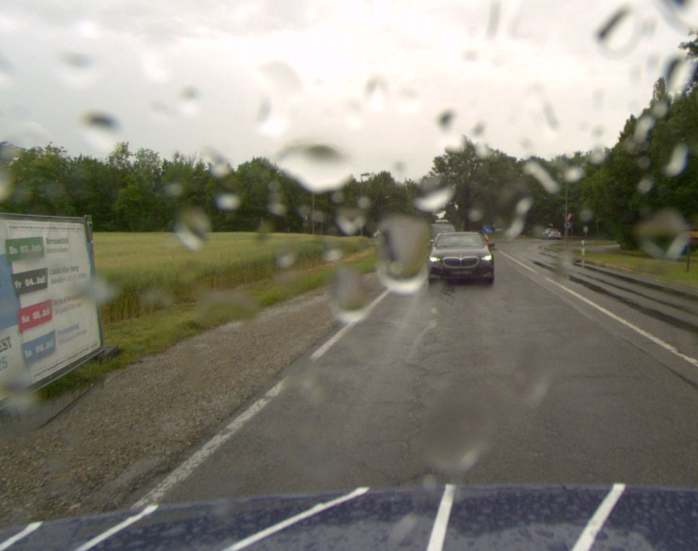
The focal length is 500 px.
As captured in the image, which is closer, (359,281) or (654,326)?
(654,326)

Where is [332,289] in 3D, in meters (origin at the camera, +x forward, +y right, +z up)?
(15.29, -0.32, -0.40)

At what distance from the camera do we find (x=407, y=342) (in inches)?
298

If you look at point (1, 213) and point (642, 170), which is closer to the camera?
point (642, 170)

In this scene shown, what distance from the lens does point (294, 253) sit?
21998 millimetres

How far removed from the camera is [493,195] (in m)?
55.0

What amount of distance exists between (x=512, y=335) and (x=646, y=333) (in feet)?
7.09

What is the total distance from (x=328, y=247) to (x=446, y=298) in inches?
722

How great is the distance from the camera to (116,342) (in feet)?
31.0

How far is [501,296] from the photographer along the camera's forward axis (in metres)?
11.9

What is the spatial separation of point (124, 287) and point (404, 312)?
5701 mm

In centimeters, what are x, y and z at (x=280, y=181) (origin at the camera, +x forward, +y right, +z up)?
(7712, -940, 1411)

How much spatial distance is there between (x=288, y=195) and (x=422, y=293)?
65302mm

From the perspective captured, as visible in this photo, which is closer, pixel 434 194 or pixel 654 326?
pixel 654 326

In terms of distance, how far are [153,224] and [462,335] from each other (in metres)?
80.9

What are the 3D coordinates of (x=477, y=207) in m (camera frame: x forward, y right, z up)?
(55.95, 15.21, 7.92)

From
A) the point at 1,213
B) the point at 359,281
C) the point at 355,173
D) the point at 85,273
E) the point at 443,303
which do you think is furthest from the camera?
the point at 1,213

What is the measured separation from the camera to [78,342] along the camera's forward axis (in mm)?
7066

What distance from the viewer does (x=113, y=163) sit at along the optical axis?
8352cm

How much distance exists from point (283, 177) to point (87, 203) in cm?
3104

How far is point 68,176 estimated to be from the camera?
288ft

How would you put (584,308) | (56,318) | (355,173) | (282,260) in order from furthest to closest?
(355,173) → (282,260) → (584,308) → (56,318)

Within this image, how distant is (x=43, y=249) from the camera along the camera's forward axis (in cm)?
645
